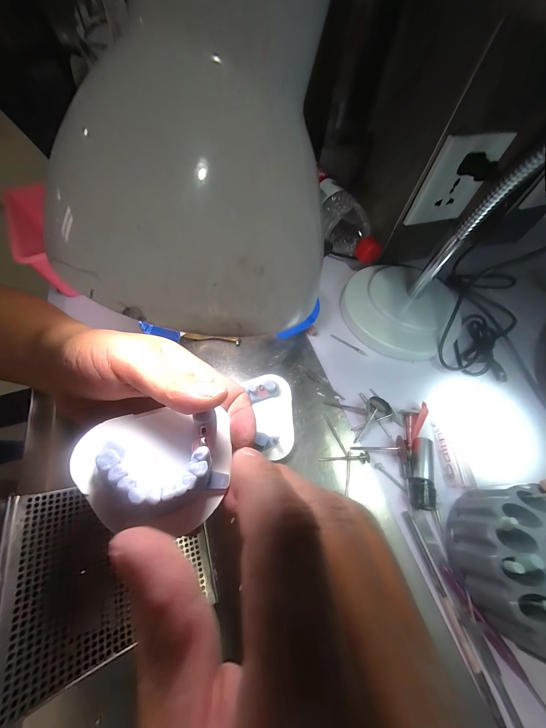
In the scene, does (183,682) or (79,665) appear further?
(79,665)

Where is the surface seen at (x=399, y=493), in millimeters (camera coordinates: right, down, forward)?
(112, 115, 213)

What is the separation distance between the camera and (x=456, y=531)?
19.1cm

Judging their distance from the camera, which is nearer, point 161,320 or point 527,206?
point 161,320

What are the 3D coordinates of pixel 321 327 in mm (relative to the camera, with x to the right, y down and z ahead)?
(61, -46, 301)

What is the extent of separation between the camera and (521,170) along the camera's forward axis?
0.172 metres

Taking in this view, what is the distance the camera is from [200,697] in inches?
2.46

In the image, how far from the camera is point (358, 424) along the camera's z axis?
9.50 inches

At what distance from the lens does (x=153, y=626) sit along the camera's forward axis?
2.68 inches

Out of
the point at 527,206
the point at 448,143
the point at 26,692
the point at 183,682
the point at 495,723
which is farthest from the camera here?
the point at 527,206

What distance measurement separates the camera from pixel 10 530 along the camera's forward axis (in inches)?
5.34

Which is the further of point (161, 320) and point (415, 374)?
point (415, 374)

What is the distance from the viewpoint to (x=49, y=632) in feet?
0.424

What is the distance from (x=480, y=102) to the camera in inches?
18.66

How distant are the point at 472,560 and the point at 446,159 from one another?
14.25 inches

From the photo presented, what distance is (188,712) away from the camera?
0.061 metres

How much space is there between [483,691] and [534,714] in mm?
33

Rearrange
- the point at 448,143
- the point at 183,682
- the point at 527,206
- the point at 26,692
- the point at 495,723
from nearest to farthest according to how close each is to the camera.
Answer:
the point at 183,682 < the point at 26,692 < the point at 495,723 < the point at 448,143 < the point at 527,206

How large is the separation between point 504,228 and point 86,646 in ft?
2.125

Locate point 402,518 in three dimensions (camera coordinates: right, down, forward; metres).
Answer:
(0.110, 0.130, 0.203)

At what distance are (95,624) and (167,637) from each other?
130mm

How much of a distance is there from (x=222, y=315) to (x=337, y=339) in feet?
0.762

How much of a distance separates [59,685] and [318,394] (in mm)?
244
